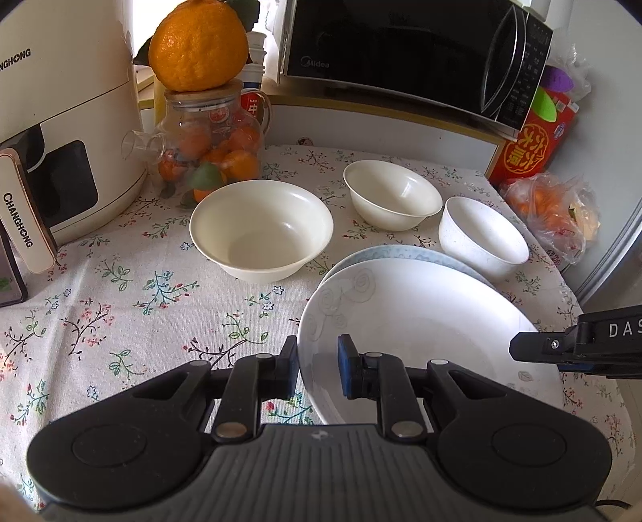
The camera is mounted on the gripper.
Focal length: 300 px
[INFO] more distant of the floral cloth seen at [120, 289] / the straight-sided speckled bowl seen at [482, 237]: straight-sided speckled bowl
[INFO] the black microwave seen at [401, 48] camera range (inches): 12.9
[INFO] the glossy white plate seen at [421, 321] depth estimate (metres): 0.202
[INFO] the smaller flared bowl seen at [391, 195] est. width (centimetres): 10.8
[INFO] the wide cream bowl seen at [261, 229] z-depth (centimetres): 28.5
